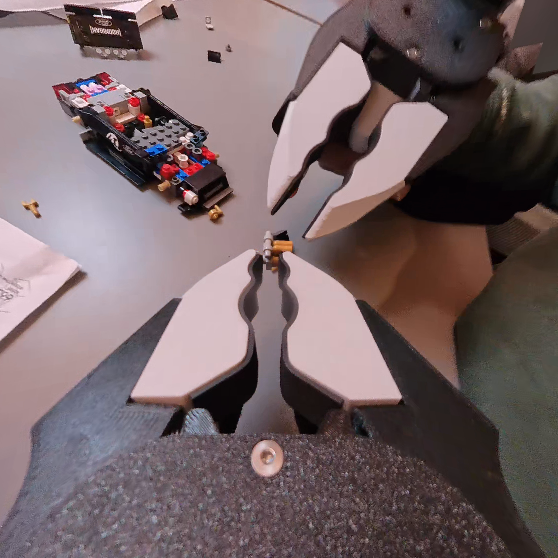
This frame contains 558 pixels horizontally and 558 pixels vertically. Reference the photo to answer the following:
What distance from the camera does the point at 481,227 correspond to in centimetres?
30.1

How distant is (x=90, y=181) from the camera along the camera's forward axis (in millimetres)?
200

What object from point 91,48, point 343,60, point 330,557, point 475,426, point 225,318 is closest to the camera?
point 330,557

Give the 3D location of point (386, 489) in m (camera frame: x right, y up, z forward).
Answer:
(0.018, -0.036, 0.047)

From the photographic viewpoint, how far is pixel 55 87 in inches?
8.28

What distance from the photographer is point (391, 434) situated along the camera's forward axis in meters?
0.058

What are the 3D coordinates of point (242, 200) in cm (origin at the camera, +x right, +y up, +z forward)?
(-3.3, 6.8, 23.1)

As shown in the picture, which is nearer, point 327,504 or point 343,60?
point 327,504

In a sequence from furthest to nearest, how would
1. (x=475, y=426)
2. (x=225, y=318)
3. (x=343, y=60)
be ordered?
(x=343, y=60) > (x=225, y=318) > (x=475, y=426)

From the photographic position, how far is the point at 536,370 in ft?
0.565

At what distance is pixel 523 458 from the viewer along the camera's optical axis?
6.22 inches

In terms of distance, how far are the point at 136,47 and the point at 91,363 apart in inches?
13.20

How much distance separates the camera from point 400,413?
0.062m

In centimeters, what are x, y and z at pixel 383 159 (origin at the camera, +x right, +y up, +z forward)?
(5.2, 6.0, 13.4)

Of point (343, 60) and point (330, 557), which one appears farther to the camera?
point (343, 60)

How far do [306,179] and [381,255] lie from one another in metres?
0.104

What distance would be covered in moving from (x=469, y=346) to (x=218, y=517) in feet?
0.728

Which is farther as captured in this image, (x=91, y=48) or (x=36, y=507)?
(x=91, y=48)

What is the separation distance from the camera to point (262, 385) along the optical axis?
16.4 centimetres

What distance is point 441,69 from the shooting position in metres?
0.134

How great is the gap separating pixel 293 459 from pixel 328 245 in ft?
0.648

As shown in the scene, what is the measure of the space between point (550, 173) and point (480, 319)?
194mm

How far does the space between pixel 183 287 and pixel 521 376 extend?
22.6 centimetres
